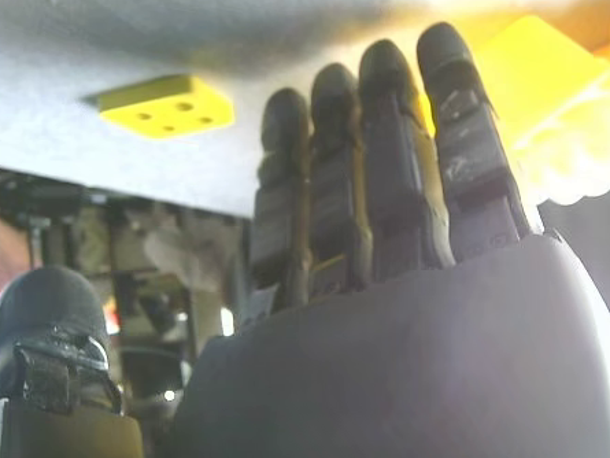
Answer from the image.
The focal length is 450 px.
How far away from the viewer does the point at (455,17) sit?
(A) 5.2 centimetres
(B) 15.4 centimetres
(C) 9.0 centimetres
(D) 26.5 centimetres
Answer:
B
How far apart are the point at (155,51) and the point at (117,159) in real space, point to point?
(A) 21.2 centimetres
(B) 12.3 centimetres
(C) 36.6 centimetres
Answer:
B
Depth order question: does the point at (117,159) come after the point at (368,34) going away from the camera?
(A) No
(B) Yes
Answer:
B
